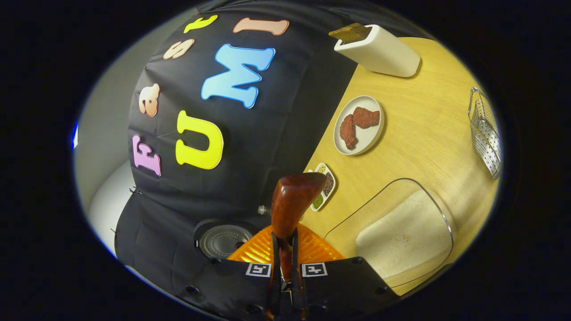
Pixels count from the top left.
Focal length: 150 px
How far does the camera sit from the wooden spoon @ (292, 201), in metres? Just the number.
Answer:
0.085
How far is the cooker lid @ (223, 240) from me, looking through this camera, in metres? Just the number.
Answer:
0.425
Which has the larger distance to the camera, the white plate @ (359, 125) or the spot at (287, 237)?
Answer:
white plate @ (359, 125)
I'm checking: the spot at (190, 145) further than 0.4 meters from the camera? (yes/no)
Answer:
Yes
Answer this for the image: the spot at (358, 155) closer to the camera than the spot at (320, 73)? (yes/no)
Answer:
Yes
